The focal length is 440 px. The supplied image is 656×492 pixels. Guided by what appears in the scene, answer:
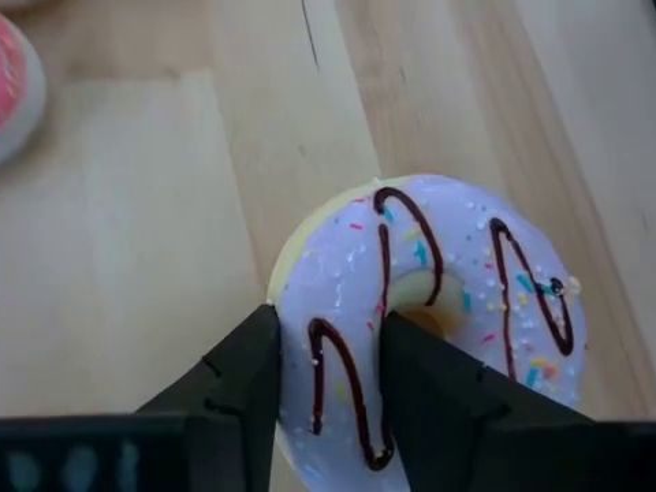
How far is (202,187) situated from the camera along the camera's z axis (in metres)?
0.126

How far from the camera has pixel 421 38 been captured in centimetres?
15.8

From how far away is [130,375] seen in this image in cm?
11.0

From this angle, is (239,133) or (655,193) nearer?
(239,133)

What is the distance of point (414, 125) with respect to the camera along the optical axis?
0.150m

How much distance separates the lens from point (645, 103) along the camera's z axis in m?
0.181

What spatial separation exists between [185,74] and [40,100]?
0.041m

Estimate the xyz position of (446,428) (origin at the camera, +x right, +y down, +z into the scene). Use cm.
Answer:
(1.8, 2.8, 6.9)

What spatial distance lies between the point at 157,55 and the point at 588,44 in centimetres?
16.1

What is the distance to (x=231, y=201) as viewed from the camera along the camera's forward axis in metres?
0.127

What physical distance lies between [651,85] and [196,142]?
0.178m

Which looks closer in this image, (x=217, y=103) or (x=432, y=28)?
(x=217, y=103)

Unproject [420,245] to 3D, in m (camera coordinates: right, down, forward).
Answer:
(0.020, 0.000, 0.100)

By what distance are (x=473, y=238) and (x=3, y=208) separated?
0.390 ft

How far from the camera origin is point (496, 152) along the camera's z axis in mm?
157

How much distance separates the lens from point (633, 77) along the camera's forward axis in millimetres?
182

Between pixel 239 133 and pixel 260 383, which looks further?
pixel 239 133

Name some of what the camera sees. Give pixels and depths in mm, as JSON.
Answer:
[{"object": "lilac-frosted donut", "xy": [427, 315], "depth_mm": 104}]
